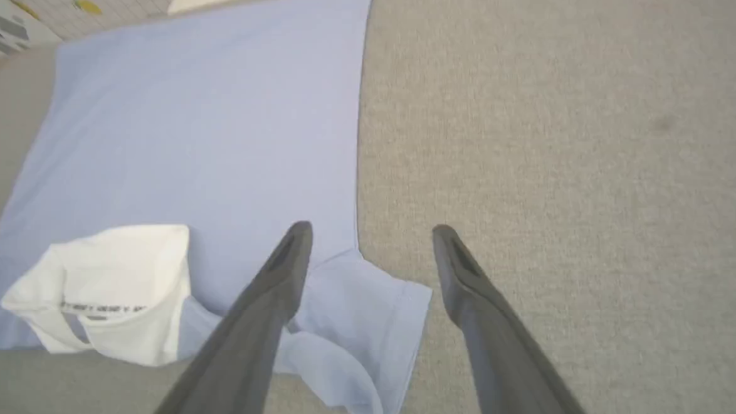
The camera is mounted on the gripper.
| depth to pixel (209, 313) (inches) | 8 |
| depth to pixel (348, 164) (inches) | 10 |
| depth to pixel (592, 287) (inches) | 8 |
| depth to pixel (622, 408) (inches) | 7 |
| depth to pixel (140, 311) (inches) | 8 |
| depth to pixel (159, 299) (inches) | 8 |
